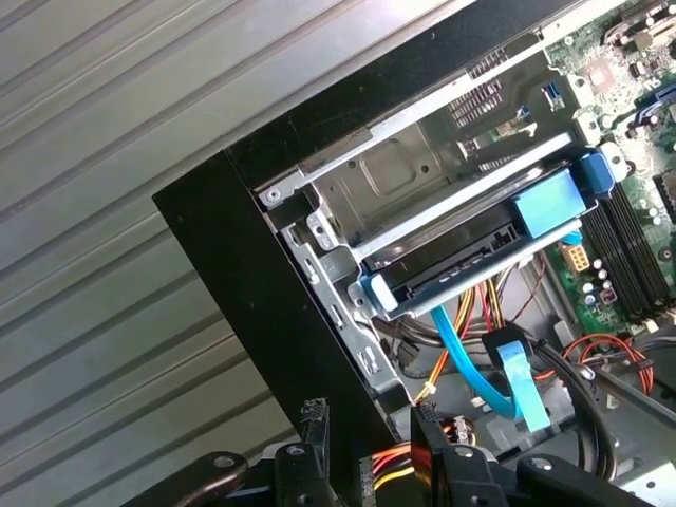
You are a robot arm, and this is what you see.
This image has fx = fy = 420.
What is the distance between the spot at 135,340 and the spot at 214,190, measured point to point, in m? 0.243 meters.
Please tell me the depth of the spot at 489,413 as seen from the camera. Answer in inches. 12.0 inches.
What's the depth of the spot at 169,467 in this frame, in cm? 36.6 centimeters.
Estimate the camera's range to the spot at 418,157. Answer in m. 0.329 meters.
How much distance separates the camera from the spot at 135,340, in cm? 34.8 centimeters.
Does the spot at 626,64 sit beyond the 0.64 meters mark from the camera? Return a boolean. False
